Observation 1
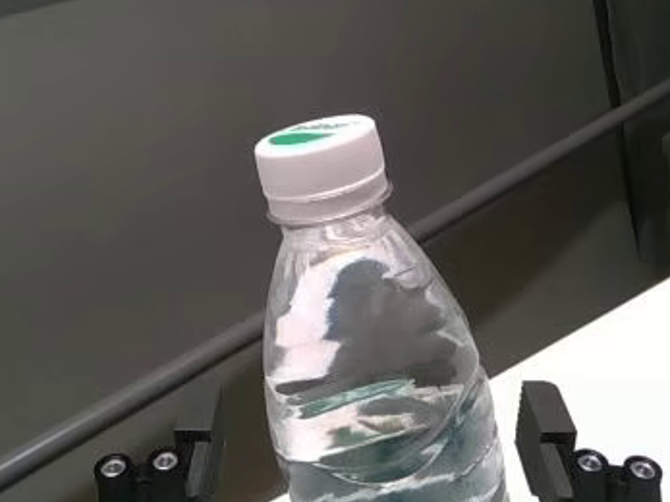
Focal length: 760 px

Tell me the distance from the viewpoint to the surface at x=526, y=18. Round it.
109 cm, roughly.
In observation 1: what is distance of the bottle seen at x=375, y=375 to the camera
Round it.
Depth: 18 cm.
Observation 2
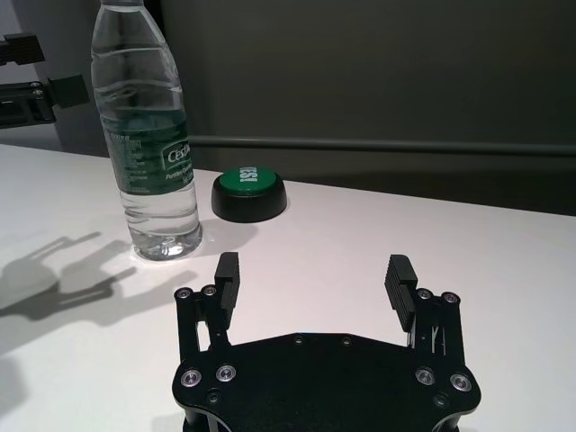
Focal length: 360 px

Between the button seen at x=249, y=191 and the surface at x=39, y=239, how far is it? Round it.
About 21 cm.
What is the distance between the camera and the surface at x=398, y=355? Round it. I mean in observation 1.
Approximately 18 cm.
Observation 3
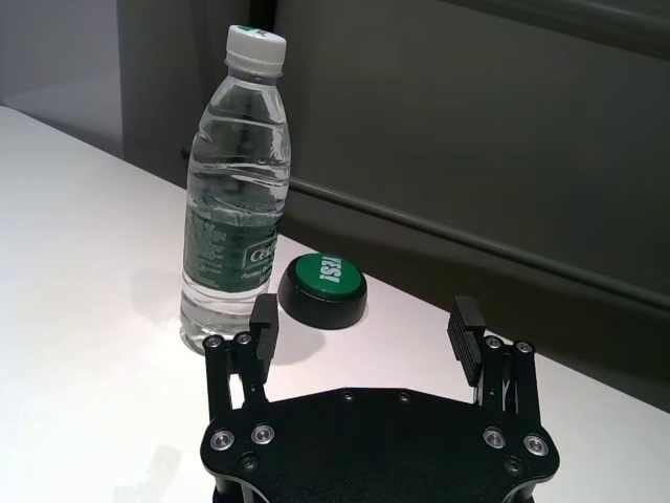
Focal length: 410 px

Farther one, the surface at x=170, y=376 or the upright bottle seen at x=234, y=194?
Farther: the surface at x=170, y=376
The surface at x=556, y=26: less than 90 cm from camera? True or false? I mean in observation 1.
false
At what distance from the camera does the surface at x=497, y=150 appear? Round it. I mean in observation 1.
110 cm, roughly.
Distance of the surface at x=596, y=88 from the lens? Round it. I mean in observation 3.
Its depth is about 68 cm.
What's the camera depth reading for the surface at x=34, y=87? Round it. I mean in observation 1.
It's roughly 70 cm from the lens.
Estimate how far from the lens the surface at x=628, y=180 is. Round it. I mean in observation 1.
The depth is 130 cm.
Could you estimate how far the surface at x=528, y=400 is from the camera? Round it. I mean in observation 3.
About 12 cm.
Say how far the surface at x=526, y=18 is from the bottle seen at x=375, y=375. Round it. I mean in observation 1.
Approximately 102 cm.
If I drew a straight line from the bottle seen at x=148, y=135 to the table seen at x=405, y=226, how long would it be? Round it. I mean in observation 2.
roughly 25 cm
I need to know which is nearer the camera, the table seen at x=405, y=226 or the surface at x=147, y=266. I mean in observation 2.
It's the surface at x=147, y=266.
